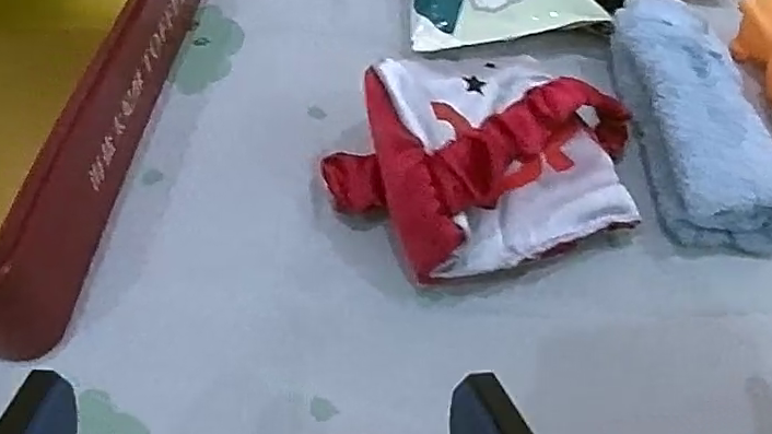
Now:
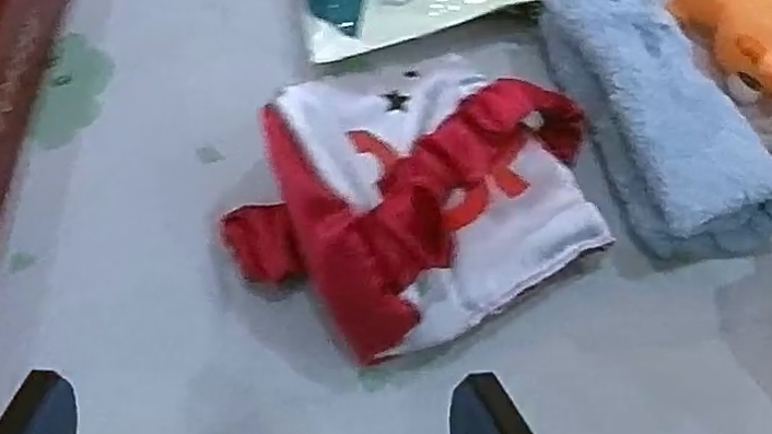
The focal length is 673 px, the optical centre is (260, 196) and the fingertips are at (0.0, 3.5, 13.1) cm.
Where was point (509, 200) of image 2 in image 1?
[556, 173]
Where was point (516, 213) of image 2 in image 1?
[560, 184]
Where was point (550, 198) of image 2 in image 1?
[590, 176]
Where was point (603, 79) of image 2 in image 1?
[649, 88]
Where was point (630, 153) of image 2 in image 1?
[665, 152]
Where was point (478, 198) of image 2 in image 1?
[531, 169]
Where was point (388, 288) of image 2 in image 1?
[445, 211]
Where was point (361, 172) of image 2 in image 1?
[437, 131]
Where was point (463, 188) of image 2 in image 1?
[520, 159]
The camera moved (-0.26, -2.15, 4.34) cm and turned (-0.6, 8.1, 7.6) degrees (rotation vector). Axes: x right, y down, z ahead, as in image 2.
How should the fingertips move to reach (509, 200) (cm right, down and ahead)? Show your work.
Match in image 1: (556, 173)
Lens distortion: too large to triangulate
Depth by eye ≈ 17.7 cm
Right of the camera ≈ 6.9 cm
Down from the camera ≈ 0.1 cm
Offset = (right, down, depth) - fingertips = (6.9, 0.1, 17.7) - (0.0, 3.5, 13.1) = (6.9, -3.4, 4.6) cm
Between the fingers? no
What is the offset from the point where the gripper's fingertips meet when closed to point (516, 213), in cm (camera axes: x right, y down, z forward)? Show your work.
Match in image 1: (560, 184)
Lens distortion: too large to triangulate
Depth by eye ≈ 17.4 cm
Right of the camera ≈ 7.0 cm
Down from the camera ≈ 0.5 cm
Offset = (right, down, depth) - fingertips = (7.0, 0.5, 17.4) - (0.0, 3.5, 13.1) = (7.0, -3.0, 4.3) cm
Between the fingers? no
